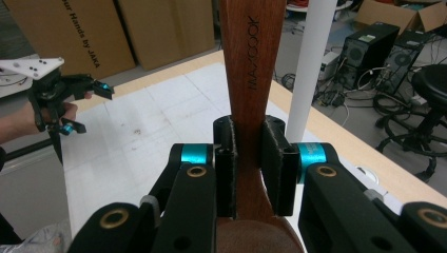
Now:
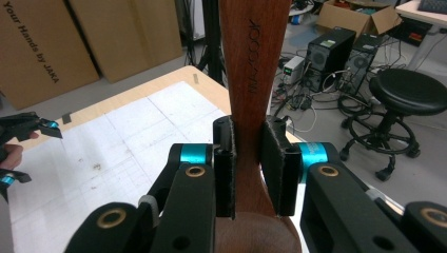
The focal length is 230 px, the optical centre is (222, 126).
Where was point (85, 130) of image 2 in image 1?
[128, 100]
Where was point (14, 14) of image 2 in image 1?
[67, 2]
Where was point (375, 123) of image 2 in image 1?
[415, 124]
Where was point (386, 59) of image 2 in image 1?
[432, 59]
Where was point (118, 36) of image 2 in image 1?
[155, 26]
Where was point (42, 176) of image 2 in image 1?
[90, 136]
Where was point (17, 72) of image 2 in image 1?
[65, 55]
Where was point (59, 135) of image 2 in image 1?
[109, 96]
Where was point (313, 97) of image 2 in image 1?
[346, 94]
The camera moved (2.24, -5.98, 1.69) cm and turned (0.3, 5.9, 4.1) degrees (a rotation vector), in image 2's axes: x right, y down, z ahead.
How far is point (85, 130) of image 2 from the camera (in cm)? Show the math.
Same point in image 1: (128, 100)
Lens distortion: small
Without the rotation = (128, 100) rotated by (-0.3, -5.9, -4.1) degrees = (97, 108)
Parallax in y = 108 - 130 = -22 px
Pixels from centre = 108 - 126 = -18 px
Depth = (focal length · move down - pixels from centre · move ahead) / parallax = (230 · (-5.98) - (-18) · 1.69) / (-22) = (-1375.4 - (-30.42)) / (-22) = -1344.98 / (-22) = 61.1 cm
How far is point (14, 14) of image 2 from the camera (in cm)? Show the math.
Same point in image 1: (67, 2)
Lens distortion: small
Without the rotation = (67, 2) rotated by (-0.3, -5.9, -4.1) degrees = (21, 7)
Parallax in x = 21 - 14 = 7 px, too small to triangulate
Estimated depth ≈ 139.8 cm
